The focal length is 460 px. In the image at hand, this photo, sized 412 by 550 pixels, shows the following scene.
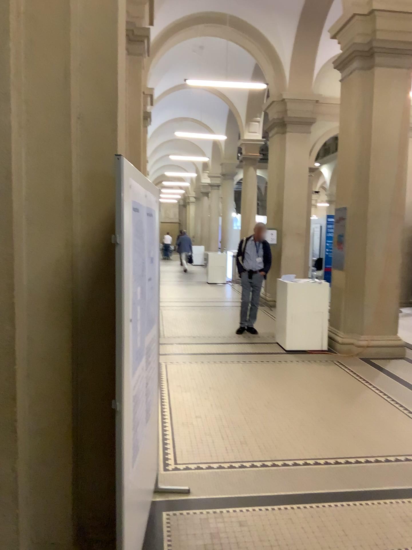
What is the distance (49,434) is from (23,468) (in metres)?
0.16

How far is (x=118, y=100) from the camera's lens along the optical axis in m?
2.11

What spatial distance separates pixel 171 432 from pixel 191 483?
77cm

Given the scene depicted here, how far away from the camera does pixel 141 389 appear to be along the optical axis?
223cm

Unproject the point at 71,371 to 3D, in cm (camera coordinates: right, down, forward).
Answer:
(-58, 42, 196)

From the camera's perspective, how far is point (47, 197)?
1.84 m

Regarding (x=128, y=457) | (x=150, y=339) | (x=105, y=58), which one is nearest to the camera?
(x=128, y=457)

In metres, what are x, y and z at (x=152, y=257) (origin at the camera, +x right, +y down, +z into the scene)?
(-0.28, -0.08, 2.36)

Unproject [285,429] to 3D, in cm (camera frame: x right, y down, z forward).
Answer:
(67, 133, 388)

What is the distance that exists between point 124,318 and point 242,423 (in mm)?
2556

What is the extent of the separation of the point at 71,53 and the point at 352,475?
3.07 m

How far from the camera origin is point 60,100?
182cm

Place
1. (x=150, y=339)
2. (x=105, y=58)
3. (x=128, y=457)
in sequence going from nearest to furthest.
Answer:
(x=128, y=457) < (x=105, y=58) < (x=150, y=339)

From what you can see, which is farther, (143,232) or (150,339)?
(150,339)

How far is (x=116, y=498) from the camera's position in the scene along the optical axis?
1.77 metres

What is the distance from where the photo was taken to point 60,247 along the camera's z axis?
186 centimetres

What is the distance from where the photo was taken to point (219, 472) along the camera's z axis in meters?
3.18

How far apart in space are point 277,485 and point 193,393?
5.79 feet

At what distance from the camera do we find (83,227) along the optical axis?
6.59 feet

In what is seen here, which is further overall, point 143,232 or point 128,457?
point 143,232

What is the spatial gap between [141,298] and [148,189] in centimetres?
53

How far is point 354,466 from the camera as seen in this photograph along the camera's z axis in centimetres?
330
